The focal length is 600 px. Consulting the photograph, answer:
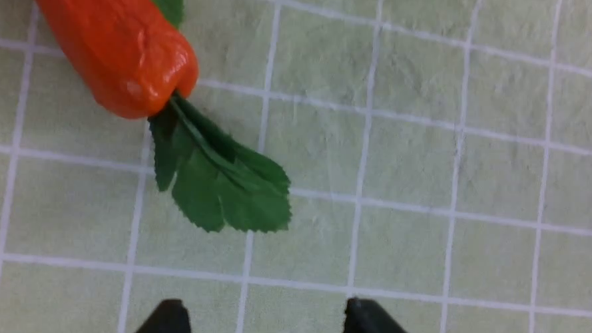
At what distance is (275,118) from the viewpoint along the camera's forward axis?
0.848 ft

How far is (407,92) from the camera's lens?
0.281 meters

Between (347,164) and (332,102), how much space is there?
28 millimetres

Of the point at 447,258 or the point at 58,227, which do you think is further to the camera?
the point at 447,258

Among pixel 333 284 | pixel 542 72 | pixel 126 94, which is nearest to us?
pixel 126 94

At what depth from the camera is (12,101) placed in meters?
0.223

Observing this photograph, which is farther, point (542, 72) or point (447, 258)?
point (542, 72)

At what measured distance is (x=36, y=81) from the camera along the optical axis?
0.744 ft

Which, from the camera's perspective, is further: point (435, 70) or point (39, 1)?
point (435, 70)

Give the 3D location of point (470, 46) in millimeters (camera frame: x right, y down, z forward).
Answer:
(82, -57, 295)

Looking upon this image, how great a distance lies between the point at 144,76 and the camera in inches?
8.11

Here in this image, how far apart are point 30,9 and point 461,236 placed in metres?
0.210

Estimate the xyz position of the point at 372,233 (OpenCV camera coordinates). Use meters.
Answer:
(0.034, 0.030, 0.270)

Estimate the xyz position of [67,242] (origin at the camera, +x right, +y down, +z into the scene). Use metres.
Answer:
(-0.088, 0.029, 0.226)

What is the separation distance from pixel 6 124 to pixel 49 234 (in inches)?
1.76

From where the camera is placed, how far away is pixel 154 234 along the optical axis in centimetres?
23.7

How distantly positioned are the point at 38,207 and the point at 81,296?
0.038m

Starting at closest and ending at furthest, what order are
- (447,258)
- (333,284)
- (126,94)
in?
(126,94) → (333,284) → (447,258)

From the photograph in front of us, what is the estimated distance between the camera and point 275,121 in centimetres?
25.8

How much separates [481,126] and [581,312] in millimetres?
106

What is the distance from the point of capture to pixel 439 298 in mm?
279

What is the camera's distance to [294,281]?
255 mm
